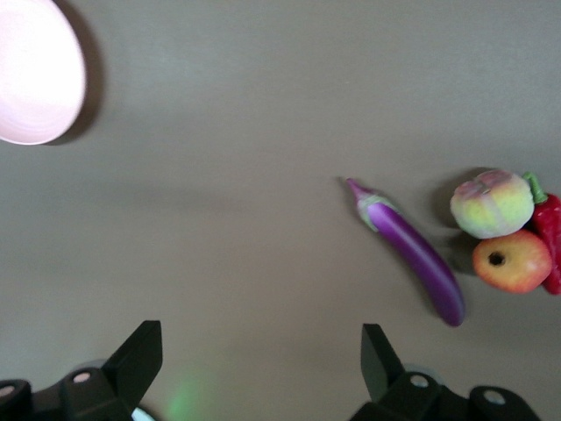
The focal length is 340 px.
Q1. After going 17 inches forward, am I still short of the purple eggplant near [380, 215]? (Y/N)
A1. N

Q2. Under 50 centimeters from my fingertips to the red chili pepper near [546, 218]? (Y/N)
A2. Y

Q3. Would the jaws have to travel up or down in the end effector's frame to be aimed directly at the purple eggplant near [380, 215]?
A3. up

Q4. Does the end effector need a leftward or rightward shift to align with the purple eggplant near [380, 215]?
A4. right

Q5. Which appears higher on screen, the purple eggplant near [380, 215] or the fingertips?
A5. the purple eggplant near [380, 215]

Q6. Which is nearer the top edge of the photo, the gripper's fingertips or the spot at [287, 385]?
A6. the gripper's fingertips

